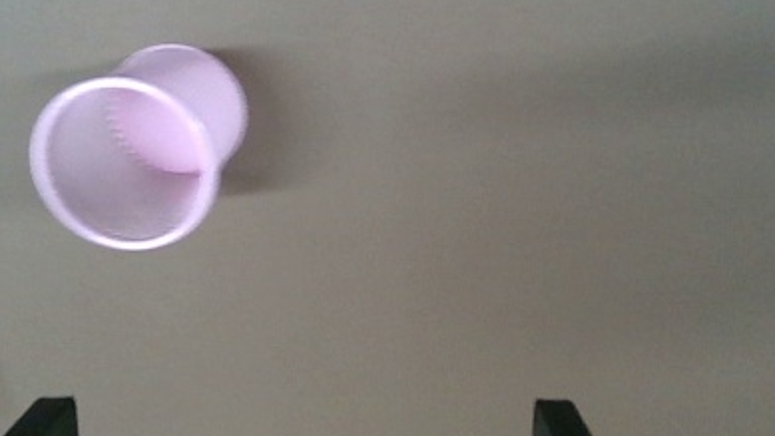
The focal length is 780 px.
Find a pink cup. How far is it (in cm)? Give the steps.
Pixel: (134, 146)
Edge pixels: (47, 203), (244, 99)
Apparent size = √((244 - 47)² + (203 - 99)²) = 223 px
Actual size ≈ 12.6 cm
Depth = focal length × actual size / apparent size = 780 × 12.6 / 223 = 44.1 cm
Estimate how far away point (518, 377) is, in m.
0.518
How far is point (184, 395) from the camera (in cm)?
53.8
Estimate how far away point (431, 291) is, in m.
0.501
